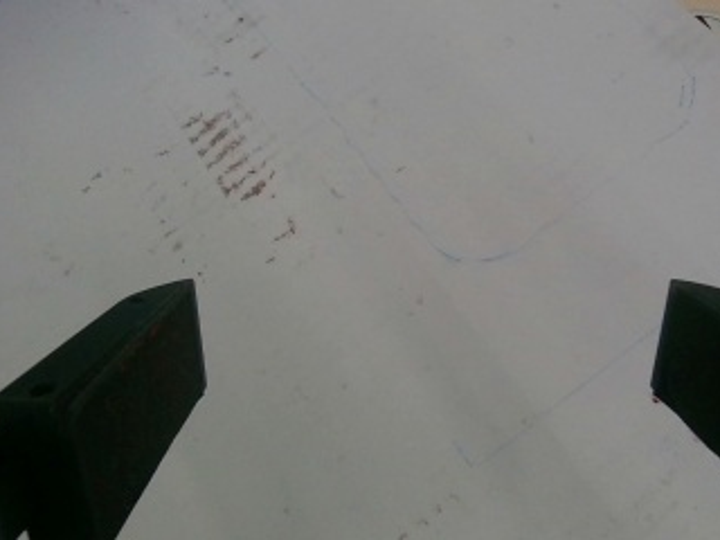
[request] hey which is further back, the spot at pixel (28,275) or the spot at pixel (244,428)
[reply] the spot at pixel (28,275)
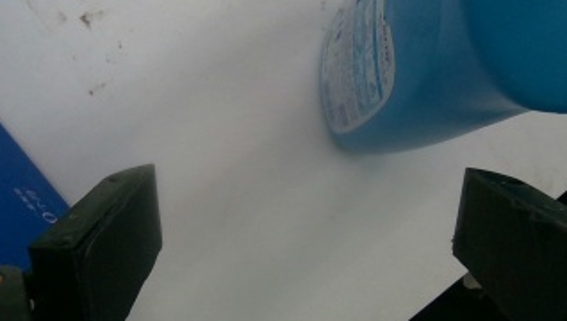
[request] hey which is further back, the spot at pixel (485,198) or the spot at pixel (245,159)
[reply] the spot at pixel (245,159)
